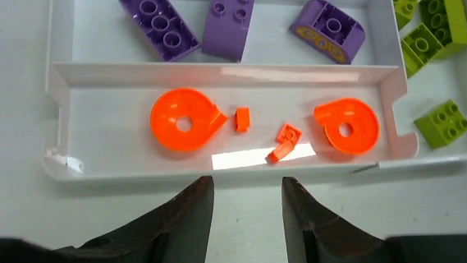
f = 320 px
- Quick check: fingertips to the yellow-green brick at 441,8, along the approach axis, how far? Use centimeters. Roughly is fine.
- 21 cm more.
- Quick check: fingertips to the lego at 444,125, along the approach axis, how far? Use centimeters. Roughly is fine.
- 11 cm more.
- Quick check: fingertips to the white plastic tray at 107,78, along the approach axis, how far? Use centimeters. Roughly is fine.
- 11 cm more.
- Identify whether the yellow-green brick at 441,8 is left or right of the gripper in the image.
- From what I can see, right.
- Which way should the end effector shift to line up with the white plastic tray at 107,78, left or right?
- That's left.
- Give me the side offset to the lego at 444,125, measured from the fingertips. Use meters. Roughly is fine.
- 0.16 m to the right, approximately.
